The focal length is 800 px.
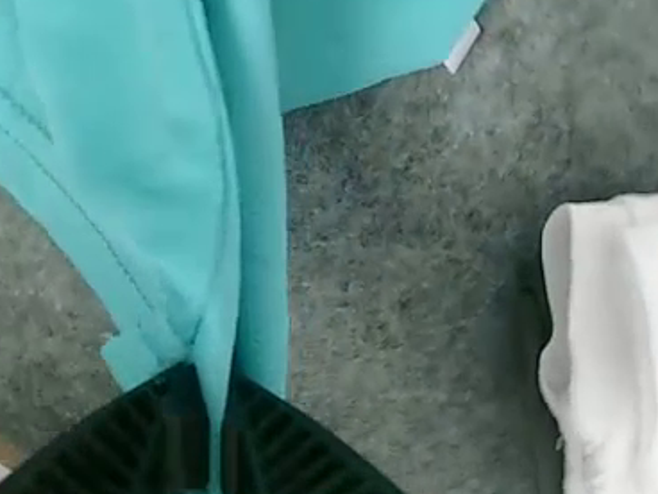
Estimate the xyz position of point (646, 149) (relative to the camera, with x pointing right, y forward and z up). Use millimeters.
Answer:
(94, 251, 29)

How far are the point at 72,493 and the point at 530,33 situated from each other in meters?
0.185

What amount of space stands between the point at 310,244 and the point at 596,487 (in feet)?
0.338

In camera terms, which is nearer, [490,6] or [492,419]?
[490,6]

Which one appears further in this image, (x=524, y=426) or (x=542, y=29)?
(x=524, y=426)

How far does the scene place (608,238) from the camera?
0.710ft

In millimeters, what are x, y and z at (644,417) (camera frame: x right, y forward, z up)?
(82, 217, -45)

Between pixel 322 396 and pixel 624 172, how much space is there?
0.113m

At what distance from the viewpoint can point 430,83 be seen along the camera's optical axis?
0.755 feet

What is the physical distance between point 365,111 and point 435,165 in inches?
1.04

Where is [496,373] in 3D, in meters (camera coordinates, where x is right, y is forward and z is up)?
(0.052, 0.257, -0.040)

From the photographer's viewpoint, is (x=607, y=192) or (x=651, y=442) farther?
(x=607, y=192)

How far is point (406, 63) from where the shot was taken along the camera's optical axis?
22.7 cm

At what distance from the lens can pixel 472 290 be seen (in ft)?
0.815

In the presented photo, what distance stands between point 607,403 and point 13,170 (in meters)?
0.164

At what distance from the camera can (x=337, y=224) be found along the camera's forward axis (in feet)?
0.765

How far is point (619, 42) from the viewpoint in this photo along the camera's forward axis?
0.788 feet

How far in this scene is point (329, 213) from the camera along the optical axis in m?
0.232

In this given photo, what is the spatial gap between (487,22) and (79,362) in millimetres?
149

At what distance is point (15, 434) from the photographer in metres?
0.222

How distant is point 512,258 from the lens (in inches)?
9.80
